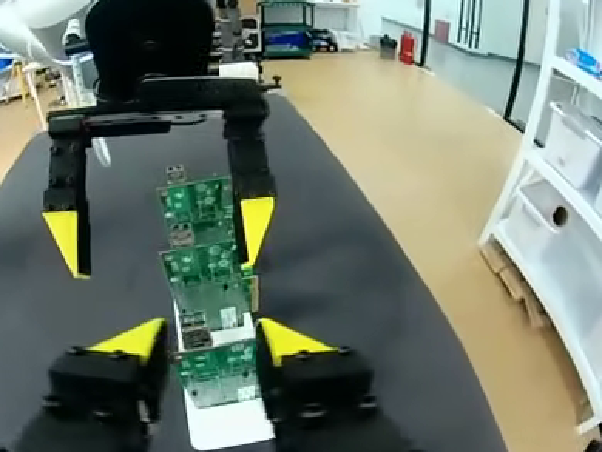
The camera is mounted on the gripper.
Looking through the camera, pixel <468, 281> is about 1.335 m away.
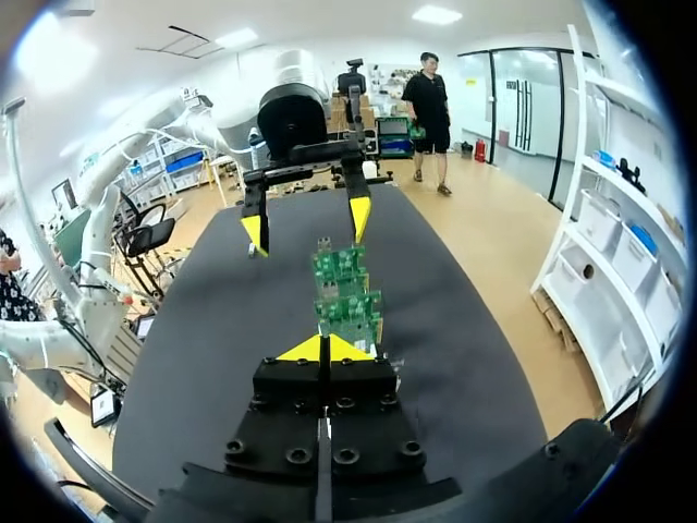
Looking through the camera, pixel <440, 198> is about 2.261 m away.
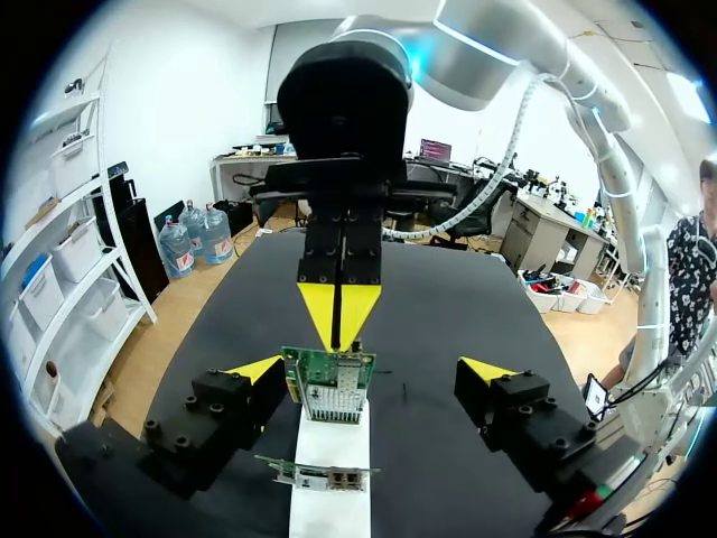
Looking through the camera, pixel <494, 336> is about 0.369 m away.
